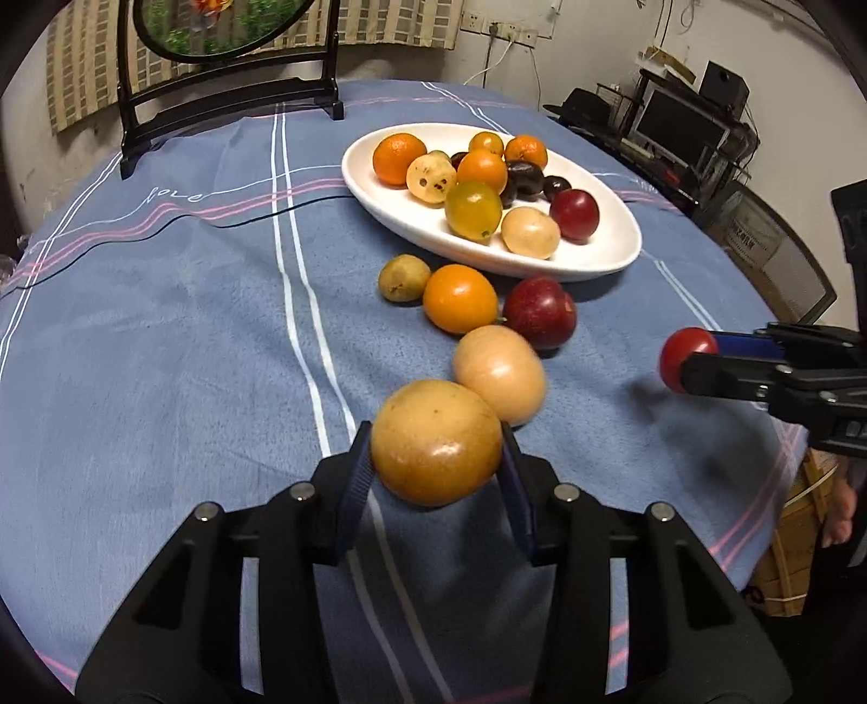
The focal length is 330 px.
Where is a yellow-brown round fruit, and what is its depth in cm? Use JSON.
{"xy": [435, 442], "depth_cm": 9.7}
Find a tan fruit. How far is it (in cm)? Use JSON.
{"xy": [499, 373], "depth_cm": 12.6}
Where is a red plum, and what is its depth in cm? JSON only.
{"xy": [539, 311], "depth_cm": 15.6}
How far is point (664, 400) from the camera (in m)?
0.166
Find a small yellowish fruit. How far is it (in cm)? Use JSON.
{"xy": [403, 276], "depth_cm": 17.0}
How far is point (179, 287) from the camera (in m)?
0.157
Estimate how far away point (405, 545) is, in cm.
10.8
